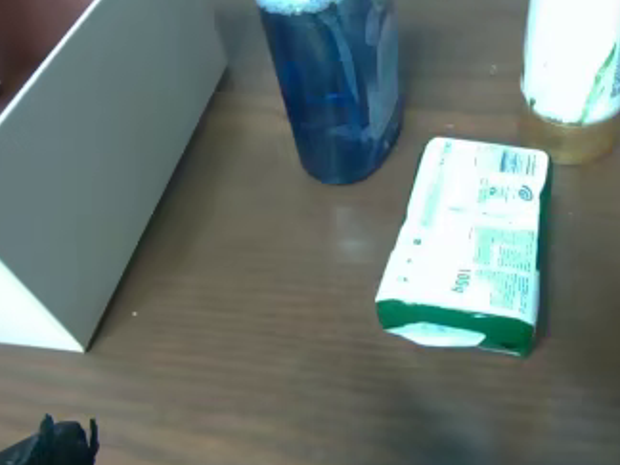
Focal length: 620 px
Pixel (52, 356) is at a depth of 0.260 m.
The distance between the lens and pixel (366, 22) is 0.242 m.
The depth of pixel (603, 347) is 0.216 m.
Along the camera's viewing axis, pixel (414, 96) is 0.324 m out.
Checking pixel (284, 412) against pixel (48, 345), the farther from the camera turns out to be pixel (48, 345).
